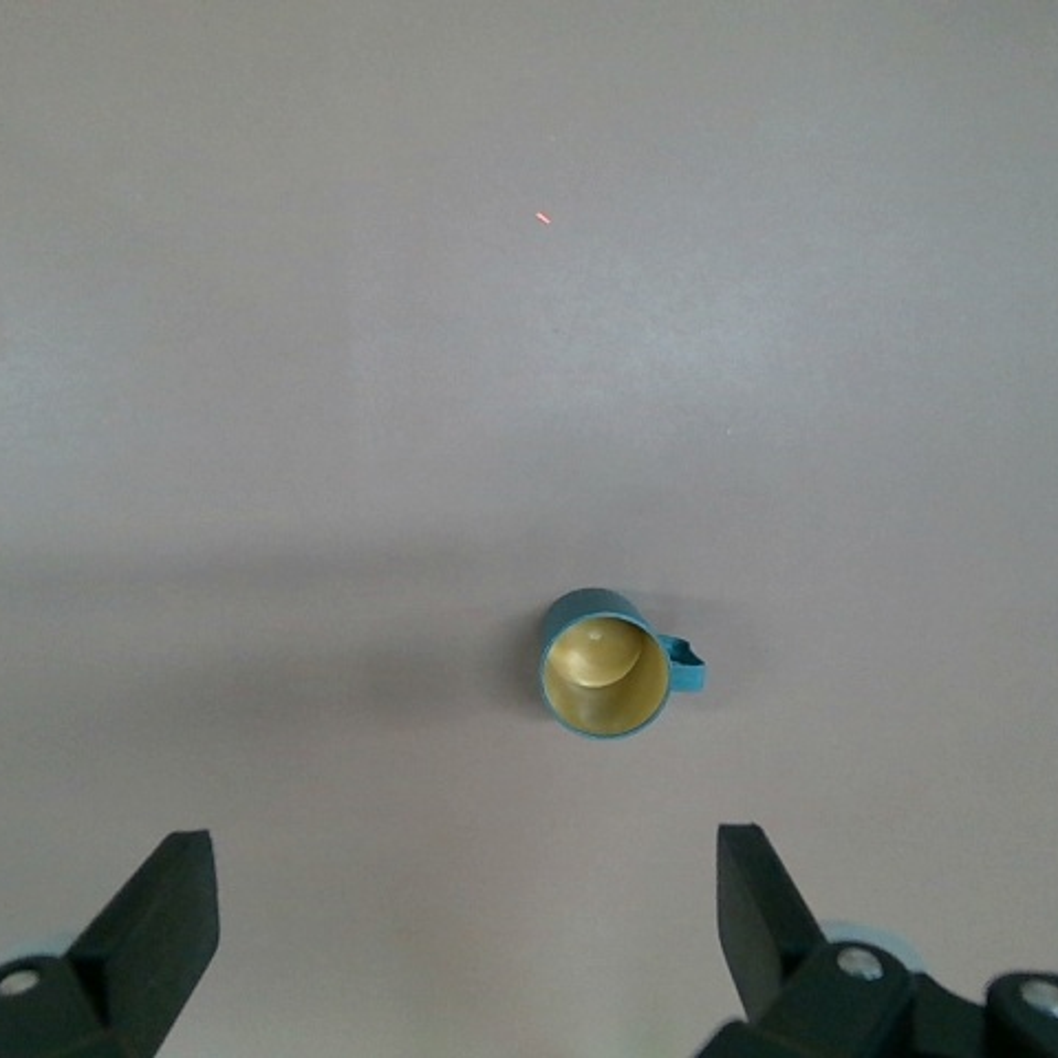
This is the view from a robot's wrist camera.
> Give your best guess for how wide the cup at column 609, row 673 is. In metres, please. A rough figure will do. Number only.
0.09
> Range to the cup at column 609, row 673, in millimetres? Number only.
614
